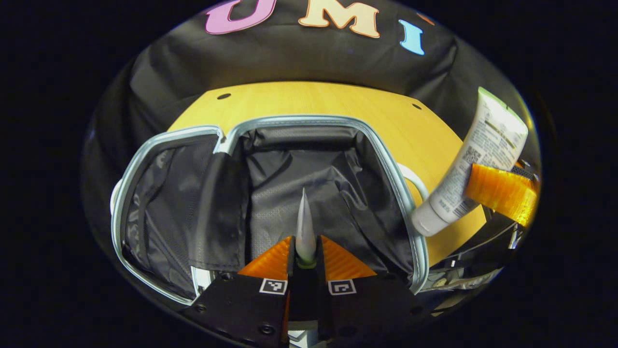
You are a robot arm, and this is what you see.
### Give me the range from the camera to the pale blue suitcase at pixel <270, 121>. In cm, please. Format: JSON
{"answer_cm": 22.4}

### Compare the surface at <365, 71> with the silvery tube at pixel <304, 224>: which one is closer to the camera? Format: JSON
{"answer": "silvery tube at pixel <304, 224>"}

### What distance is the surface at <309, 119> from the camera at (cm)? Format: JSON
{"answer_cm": 23.0}

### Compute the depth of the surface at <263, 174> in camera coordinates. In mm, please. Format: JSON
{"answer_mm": 232}

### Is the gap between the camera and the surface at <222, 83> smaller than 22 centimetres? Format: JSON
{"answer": false}

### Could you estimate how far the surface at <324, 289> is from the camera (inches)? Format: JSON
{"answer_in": 2.3}

